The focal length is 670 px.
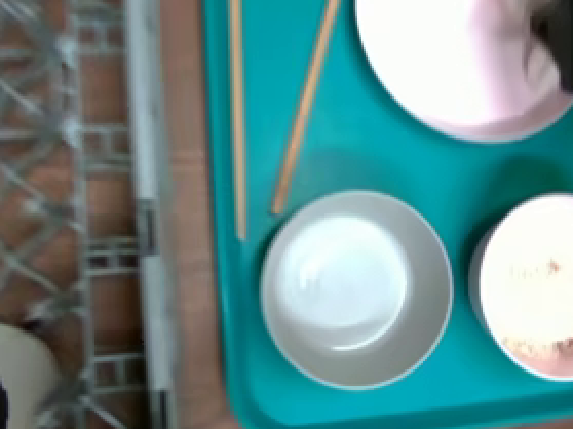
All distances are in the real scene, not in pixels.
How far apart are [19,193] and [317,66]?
0.692 feet

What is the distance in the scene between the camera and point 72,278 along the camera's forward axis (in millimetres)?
427

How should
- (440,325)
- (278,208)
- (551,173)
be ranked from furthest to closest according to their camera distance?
(551,173), (278,208), (440,325)

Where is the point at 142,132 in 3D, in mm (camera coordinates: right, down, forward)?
(-73, -43, 347)

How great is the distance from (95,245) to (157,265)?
97mm

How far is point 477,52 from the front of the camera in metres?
0.477

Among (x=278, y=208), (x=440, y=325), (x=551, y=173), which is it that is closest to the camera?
(x=440, y=325)

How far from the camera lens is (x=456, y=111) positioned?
0.471 m

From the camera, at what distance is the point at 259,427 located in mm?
434

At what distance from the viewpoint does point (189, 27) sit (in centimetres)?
45.5

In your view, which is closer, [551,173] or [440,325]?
[440,325]

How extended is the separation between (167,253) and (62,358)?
100mm

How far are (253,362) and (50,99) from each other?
0.213 meters

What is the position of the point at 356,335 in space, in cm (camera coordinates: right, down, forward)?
(4.7, 8.0, 45.1)

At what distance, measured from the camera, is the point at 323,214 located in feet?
1.437

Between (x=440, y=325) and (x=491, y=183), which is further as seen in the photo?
(x=491, y=183)

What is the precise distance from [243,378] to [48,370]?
11.9 cm

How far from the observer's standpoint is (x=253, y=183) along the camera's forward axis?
0.453 m

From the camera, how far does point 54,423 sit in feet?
1.368

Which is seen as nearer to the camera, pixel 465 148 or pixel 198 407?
pixel 198 407

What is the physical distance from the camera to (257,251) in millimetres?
451

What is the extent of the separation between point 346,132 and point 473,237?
0.118 metres

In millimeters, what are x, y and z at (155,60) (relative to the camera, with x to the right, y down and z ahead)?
(-78, -92, 397)
